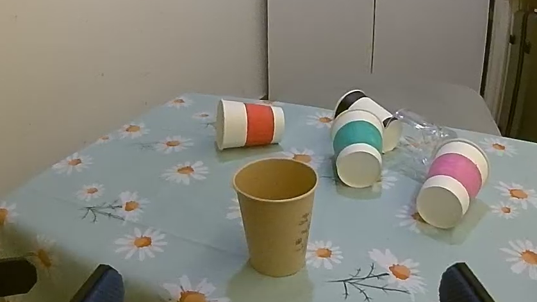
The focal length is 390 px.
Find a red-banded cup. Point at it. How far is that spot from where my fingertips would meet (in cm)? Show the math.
Where the fingertips would meet: at (281, 269), depth ≈ 12.9 cm
Red-banded cup: at (250, 132), depth ≈ 54.8 cm
Forward = object depth − fingertip depth = 54.8 − 12.9 = 41.9 cm
Right of the fingertips ≈ -3.9 cm
Down from the fingertips ≈ -7.7 cm
Straight-line distance = √(forward² + right² + down²) = √(41.9² + (-3.9)² + (-7.7)²) = 42.8 cm
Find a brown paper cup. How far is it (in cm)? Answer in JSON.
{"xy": [276, 217], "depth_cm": 29.8}
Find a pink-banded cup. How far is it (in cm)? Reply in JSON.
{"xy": [450, 181], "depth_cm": 37.4}
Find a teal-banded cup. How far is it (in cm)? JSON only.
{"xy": [356, 146], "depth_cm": 45.3}
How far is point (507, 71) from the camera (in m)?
1.234
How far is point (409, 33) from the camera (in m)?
1.557
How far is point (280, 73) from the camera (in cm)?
186.1
